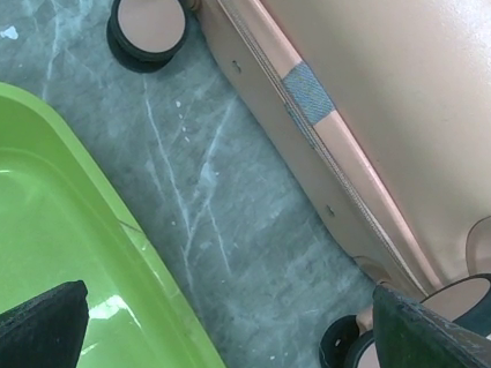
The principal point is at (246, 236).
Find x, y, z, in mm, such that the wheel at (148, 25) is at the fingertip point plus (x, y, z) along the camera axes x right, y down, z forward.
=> -63, -164, 197
